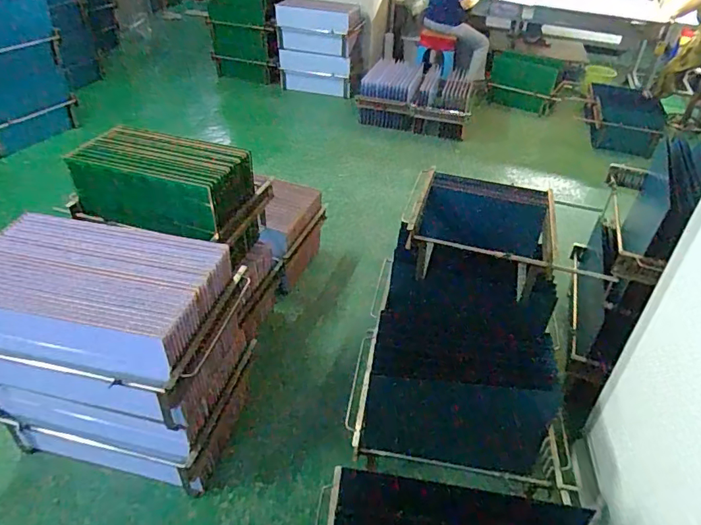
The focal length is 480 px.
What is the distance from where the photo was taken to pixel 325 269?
2551 millimetres

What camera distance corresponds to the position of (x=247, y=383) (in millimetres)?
1744

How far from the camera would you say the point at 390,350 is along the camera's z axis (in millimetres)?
1711

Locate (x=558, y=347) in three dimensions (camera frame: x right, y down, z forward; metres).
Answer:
(0.790, 0.310, 1.827)

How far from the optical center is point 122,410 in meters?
1.45

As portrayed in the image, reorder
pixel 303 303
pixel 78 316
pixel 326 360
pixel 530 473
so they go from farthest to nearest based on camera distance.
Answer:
pixel 303 303, pixel 326 360, pixel 530 473, pixel 78 316

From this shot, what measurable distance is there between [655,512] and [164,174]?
5.759 ft

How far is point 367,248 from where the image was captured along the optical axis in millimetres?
2644

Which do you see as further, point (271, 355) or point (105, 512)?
point (271, 355)

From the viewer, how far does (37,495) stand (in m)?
1.57

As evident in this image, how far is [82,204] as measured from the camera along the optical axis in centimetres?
180.5

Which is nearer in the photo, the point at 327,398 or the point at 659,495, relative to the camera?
the point at 659,495

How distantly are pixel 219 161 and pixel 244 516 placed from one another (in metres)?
1.12

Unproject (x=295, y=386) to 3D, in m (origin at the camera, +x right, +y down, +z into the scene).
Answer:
(-0.196, 0.450, 1.888)

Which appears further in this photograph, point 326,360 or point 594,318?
point 326,360

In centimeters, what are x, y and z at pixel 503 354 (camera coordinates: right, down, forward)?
(51.8, 29.6, 163.3)

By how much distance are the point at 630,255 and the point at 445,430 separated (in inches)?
31.62

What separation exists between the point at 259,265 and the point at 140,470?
0.76 m

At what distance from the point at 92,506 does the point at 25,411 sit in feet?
1.12

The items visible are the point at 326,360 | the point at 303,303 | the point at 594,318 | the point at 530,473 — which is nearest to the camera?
the point at 530,473

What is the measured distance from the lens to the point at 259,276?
1.94m

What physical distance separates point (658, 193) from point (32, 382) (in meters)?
2.30

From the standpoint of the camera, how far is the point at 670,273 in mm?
1232
